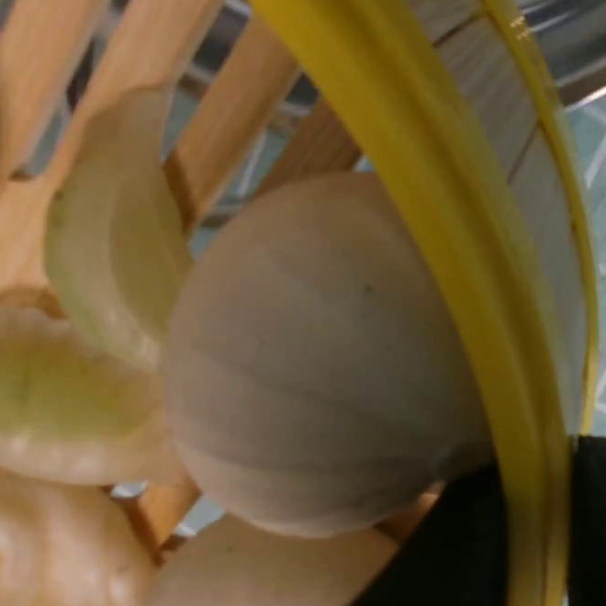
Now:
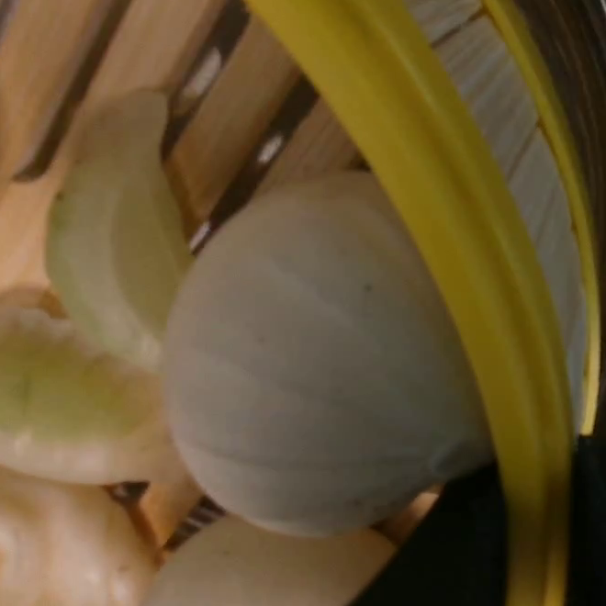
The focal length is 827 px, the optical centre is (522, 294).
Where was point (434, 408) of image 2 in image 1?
moved
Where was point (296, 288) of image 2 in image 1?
moved
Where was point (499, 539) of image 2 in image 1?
on the gripper
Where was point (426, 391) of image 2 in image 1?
moved
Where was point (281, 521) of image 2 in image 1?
moved
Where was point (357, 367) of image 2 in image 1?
moved
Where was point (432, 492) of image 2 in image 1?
on the gripper
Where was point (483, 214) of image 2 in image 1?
moved
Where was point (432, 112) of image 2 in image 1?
moved
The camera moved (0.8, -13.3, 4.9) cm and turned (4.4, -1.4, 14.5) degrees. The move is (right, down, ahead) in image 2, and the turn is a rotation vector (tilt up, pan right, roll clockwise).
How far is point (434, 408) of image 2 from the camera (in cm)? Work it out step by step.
Match in image 1: it moved, so can't triangulate
Estimated depth ≈ 8.9 cm
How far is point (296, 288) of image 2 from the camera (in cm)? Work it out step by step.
Match in image 1: it moved, so can't triangulate
Estimated depth ≈ 8.7 cm
